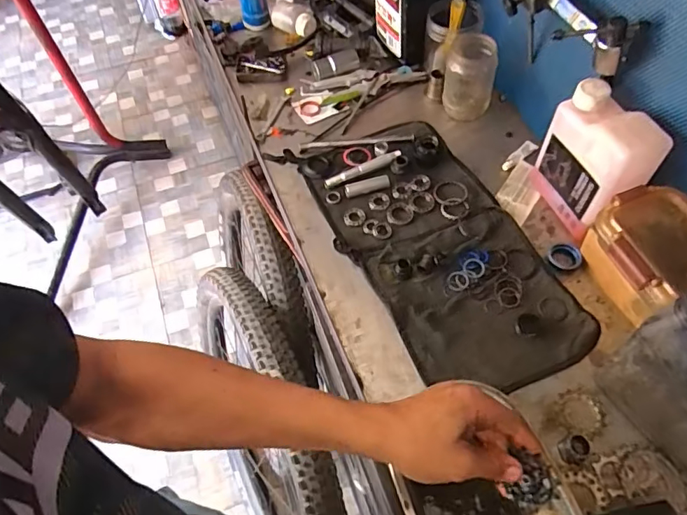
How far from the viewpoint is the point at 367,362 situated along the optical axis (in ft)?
1.97

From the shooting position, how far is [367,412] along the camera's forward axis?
40.9 centimetres

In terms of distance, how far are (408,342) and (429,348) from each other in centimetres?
2.6

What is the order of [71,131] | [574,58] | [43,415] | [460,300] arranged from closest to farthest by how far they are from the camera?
1. [43,415]
2. [460,300]
3. [574,58]
4. [71,131]

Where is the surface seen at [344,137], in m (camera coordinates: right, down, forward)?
(0.002, -0.191, 0.784)

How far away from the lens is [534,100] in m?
0.80

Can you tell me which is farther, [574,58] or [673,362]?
[574,58]

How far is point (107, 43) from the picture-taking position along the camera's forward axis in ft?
7.29

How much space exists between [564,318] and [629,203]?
0.15 m

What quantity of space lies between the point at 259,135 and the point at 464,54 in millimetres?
344

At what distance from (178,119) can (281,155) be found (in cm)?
144.7

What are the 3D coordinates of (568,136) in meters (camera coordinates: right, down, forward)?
(0.275, -0.148, 0.603)

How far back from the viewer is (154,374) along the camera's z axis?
0.39 m

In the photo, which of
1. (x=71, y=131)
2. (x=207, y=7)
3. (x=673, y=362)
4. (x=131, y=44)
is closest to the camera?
(x=673, y=362)

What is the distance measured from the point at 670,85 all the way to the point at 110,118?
1992 millimetres

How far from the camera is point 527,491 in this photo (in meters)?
0.43

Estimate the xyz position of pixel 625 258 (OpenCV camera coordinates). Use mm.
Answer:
(290, 0, 518)

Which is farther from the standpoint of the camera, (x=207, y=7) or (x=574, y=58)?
(x=207, y=7)

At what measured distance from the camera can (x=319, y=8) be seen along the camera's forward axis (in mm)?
914

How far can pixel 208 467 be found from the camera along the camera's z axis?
1335 millimetres

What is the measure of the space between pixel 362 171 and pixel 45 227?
0.91 metres

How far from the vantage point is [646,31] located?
0.53 metres

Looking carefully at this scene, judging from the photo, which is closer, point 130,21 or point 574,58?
point 574,58
